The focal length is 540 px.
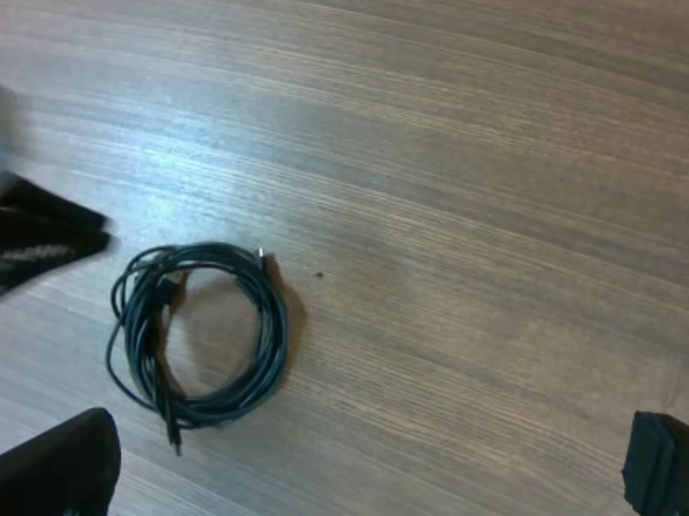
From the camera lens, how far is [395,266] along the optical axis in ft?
1.222

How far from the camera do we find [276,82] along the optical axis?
16.60 inches

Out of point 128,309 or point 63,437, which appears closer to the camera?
point 63,437

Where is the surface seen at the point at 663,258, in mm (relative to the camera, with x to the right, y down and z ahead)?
(203, 0, 329)

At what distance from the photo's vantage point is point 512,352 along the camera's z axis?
34.3 centimetres

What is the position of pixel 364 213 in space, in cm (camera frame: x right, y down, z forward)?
(1.5, -3.2, 38.5)

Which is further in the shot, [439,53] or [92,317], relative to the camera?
[92,317]

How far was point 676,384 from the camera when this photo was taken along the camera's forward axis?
0.315m

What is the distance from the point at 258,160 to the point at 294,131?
0.035m

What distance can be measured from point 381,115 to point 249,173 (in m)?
0.109

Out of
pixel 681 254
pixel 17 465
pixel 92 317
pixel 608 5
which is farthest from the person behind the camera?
pixel 92 317

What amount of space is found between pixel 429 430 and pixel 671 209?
212mm

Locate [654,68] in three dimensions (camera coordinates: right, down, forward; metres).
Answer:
(0.213, -0.130, 0.349)

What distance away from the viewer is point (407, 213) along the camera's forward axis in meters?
0.377

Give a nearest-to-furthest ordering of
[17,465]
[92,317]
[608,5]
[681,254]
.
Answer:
1. [17,465]
2. [681,254]
3. [608,5]
4. [92,317]

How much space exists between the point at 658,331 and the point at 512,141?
0.509 feet

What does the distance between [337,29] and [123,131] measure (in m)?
0.194

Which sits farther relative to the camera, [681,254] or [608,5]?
[608,5]

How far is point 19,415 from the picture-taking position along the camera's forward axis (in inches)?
16.87

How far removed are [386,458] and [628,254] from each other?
0.205 metres

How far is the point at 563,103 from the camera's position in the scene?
1.185 ft

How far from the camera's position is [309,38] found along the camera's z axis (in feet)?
1.382

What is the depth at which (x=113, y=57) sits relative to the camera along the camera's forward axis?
467 mm
